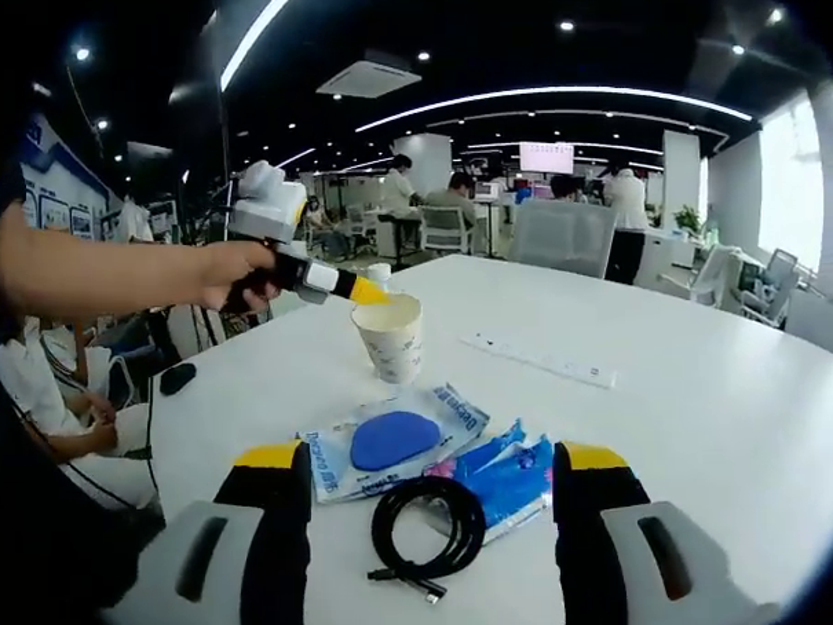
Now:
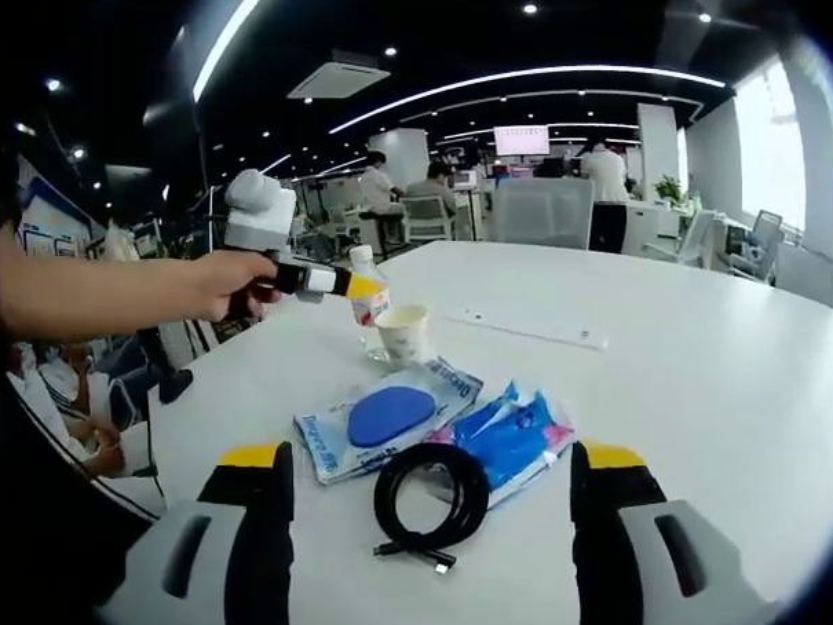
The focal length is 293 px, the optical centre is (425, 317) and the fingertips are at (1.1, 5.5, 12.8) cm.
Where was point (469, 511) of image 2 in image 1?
[464, 546]
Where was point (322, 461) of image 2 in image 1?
[323, 481]
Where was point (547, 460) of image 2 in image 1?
[544, 502]
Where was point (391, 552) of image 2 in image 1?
[385, 578]
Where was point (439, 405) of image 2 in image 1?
[444, 436]
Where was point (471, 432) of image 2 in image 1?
[473, 469]
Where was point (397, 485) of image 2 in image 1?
[396, 513]
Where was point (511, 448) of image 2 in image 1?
[511, 487]
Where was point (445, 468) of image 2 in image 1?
[444, 503]
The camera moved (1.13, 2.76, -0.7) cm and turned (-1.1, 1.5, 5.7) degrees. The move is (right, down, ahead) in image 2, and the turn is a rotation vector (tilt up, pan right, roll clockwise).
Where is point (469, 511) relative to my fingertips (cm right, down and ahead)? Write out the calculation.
In image 1: (464, 546)
Lens distortion: too large to triangulate
Depth by eye ≈ 20.9 cm
Right of the camera ≈ 3.8 cm
Down from the camera ≈ 16.7 cm
Offset = (right, down, depth) - fingertips = (3.8, 16.7, 20.9) - (1.1, 5.5, 12.8) = (2.7, 11.2, 8.1) cm
Between the fingers? no
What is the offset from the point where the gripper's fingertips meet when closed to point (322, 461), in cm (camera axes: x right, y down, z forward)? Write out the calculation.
In image 1: (323, 481)
Lens distortion: too large to triangulate
Depth by eye ≈ 28.4 cm
Right of the camera ≈ -11.5 cm
Down from the camera ≈ 16.2 cm
Offset = (right, down, depth) - fingertips = (-11.5, 16.2, 28.4) - (1.1, 5.5, 12.8) = (-12.6, 10.7, 15.6) cm
Between the fingers? no
